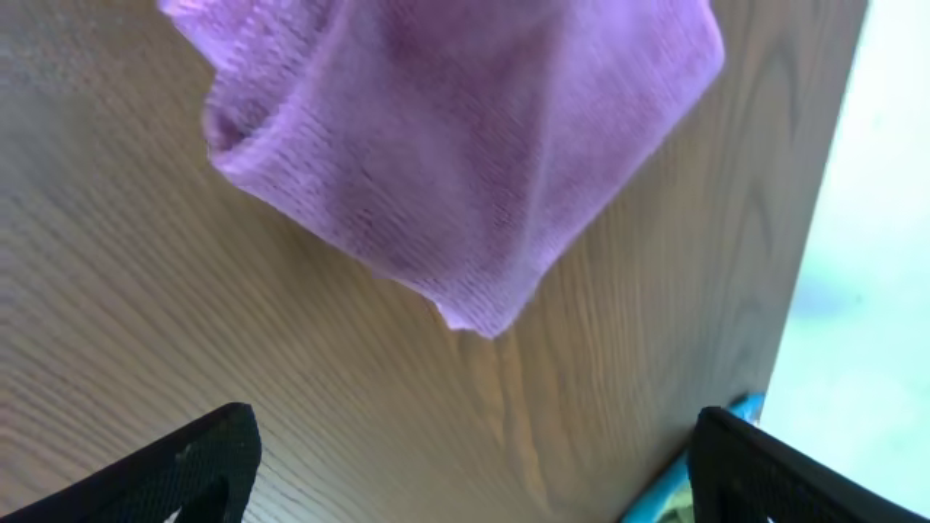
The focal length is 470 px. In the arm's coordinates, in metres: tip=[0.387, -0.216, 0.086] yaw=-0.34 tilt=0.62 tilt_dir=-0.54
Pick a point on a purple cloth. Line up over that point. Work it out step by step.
Purple cloth: pixel (452, 161)
Going straight down, the gripper lands at: (305, 233)
Error right in the picture ≈ 0.047 m
Error up in the picture ≈ 0.023 m
Picture right, in the arm's axes = (cos(yaw), sin(yaw)) = (cos(-0.34), sin(-0.34)) = (0.943, -0.333)
Picture up, in the arm's axes = (-sin(yaw), cos(yaw)) = (0.333, 0.943)
Move = error right × picture right + error up × picture up = 0.047 × (0.943, -0.333) + 0.023 × (0.333, 0.943) = (0.052, 0.006) m
Target = tip + move = (0.387, -0.216) + (0.052, 0.006) = (0.439, -0.210) m
Distance to move = √(0.052² + 0.006²) = 0.052 m
Already lined up (within 0.02 m)? 0.052 ≥ 0.02, so no
